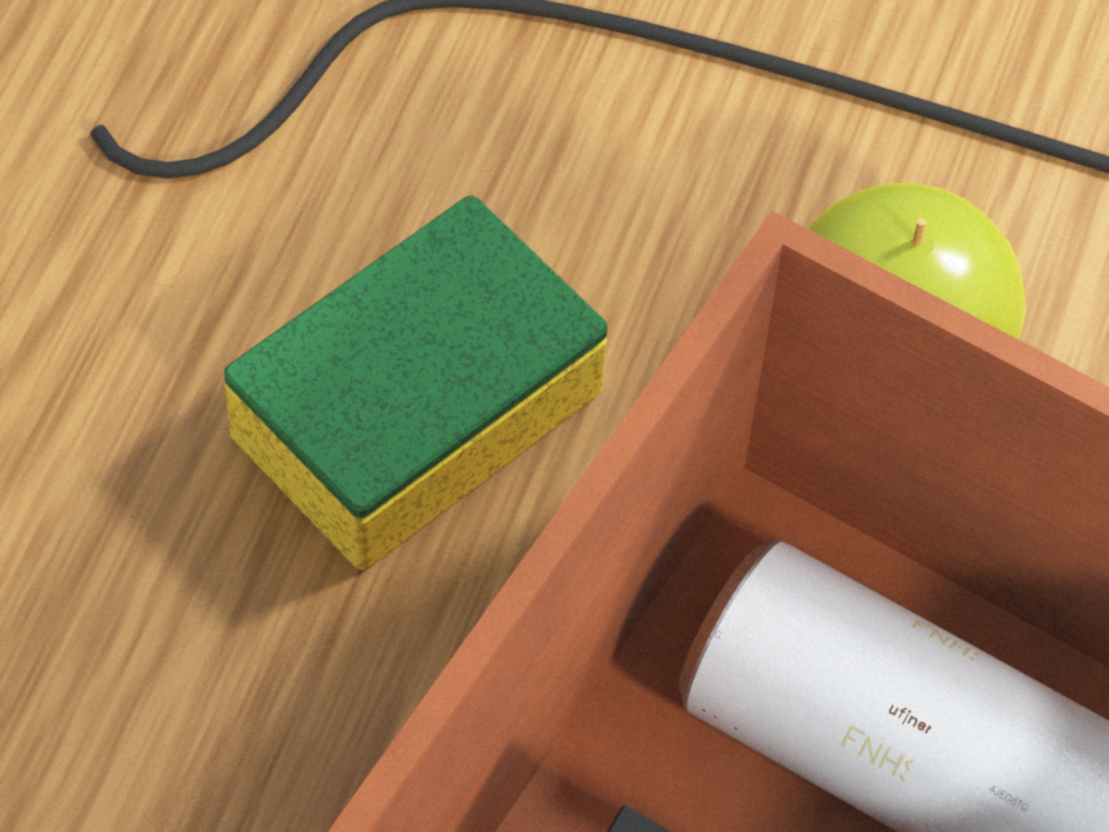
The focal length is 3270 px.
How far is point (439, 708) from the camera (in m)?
0.772
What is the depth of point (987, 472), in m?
0.871
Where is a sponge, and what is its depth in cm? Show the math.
Location: (416, 380)
Opposite edges: (275, 483), (555, 272)
Span in pixels = sqrt((555 - 275)^2 + (483 - 272)^2) = 351 px
Physical span ≈ 10.0 cm
Distance = focal length * physical span / span in pixels = 3270 * 10.0 / 351 = 93.2 cm
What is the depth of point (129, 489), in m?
0.936
